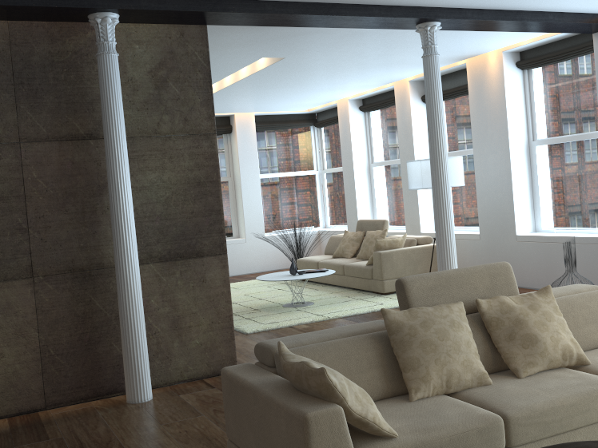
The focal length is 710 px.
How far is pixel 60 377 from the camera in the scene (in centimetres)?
533

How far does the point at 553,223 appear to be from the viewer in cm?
892

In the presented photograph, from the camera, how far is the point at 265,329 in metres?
7.73

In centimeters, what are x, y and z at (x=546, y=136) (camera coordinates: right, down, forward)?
(310, -109, 892)

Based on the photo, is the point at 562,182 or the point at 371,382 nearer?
the point at 371,382

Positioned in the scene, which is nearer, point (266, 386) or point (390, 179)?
point (266, 386)

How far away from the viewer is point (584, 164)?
27.5 feet

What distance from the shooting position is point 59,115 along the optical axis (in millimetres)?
5313

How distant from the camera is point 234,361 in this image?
594cm

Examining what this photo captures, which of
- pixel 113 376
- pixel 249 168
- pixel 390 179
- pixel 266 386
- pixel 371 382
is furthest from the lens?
pixel 249 168

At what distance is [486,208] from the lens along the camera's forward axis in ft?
31.2

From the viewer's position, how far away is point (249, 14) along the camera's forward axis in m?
5.57

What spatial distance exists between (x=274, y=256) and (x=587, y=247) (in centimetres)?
661

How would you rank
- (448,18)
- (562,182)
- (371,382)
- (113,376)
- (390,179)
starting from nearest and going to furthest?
(371,382)
(113,376)
(448,18)
(562,182)
(390,179)

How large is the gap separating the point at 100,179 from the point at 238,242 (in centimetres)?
778

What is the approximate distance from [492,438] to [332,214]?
10.9 m

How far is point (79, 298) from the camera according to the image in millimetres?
5386

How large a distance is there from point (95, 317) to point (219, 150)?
824 cm

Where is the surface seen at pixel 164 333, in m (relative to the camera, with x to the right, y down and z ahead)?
(-1.08, 0.88, 5.68)

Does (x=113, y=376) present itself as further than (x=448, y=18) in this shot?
No

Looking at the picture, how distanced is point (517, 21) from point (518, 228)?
10.4ft

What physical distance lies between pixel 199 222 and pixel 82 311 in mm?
1152

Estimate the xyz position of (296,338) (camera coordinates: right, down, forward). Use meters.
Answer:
(-0.02, 0.60, 3.72)
